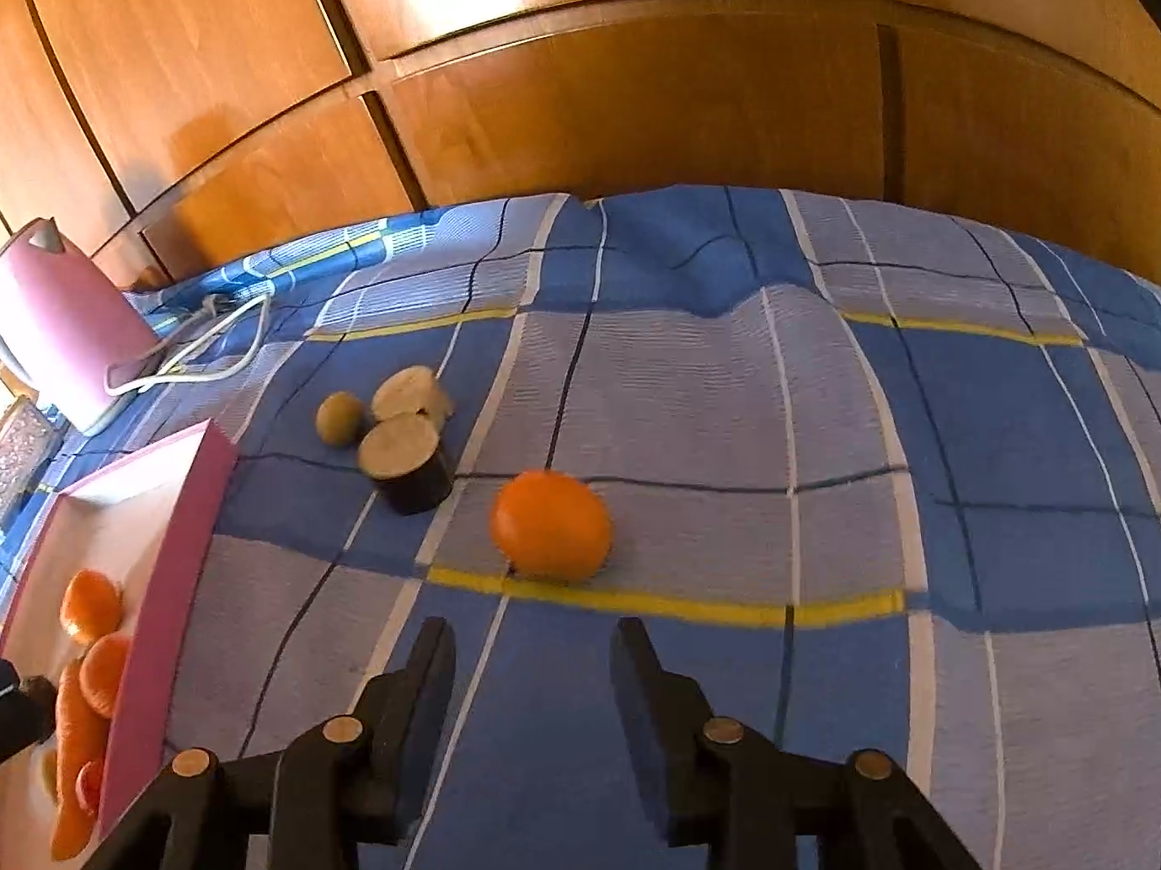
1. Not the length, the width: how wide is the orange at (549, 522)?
4 cm
